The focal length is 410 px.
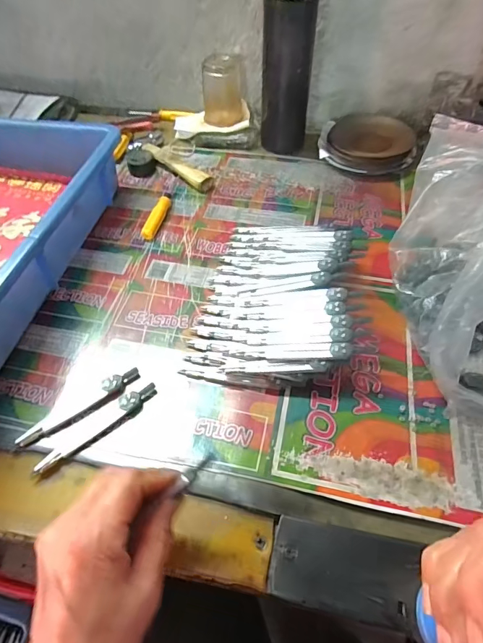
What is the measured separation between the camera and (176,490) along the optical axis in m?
0.255

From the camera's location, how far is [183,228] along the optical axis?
0.503 metres

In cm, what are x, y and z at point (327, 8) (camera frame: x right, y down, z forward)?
(11.2, -40.6, 53.4)

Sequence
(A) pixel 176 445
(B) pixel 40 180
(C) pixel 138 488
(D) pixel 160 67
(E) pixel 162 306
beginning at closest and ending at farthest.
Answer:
(C) pixel 138 488 < (A) pixel 176 445 < (E) pixel 162 306 < (B) pixel 40 180 < (D) pixel 160 67

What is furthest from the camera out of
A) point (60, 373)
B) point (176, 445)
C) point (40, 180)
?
point (40, 180)

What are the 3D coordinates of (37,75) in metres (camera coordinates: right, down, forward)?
(-0.329, -0.398, 0.667)

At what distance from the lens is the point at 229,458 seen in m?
0.318

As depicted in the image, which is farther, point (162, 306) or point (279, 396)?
point (162, 306)

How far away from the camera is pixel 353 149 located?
0.581 m

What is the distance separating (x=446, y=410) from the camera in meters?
0.345

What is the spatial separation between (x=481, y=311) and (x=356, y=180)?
284mm

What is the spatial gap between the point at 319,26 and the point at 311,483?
22.67 inches

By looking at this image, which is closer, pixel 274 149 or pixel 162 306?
pixel 162 306

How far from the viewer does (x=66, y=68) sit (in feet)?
2.150

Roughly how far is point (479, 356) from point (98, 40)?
0.673 meters

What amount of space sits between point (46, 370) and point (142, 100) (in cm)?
49.7

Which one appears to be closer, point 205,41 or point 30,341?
point 30,341

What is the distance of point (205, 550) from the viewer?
284 millimetres

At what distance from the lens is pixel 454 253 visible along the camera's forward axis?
39.5 cm

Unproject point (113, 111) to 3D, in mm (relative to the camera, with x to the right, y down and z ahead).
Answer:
(-216, -355, 697)

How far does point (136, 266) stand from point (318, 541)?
0.327 meters

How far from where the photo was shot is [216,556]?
282mm

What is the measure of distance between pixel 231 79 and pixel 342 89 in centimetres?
16.5
